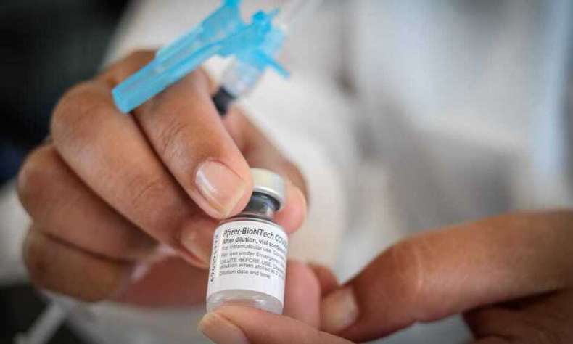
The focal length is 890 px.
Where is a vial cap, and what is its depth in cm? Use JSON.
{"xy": [269, 184], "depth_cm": 22.7}
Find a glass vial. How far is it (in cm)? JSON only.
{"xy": [252, 251], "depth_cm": 21.3}
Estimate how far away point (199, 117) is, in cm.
24.0
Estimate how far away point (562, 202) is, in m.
0.308
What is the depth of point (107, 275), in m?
0.273
